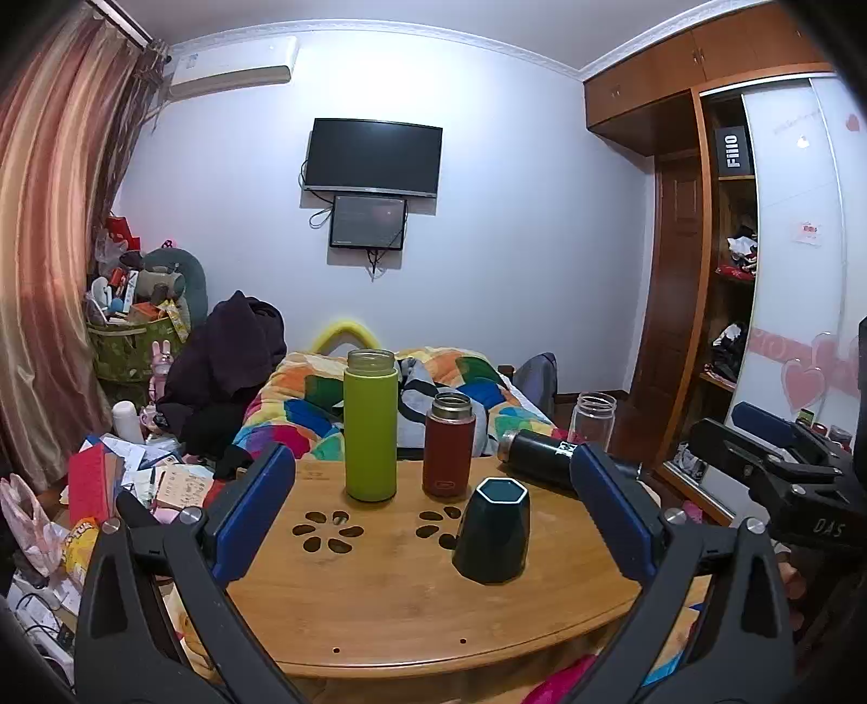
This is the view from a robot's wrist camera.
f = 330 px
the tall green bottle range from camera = 35.6cm
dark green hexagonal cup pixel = (492, 533)
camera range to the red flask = 38.0cm
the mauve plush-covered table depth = not in view
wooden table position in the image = (379, 595)
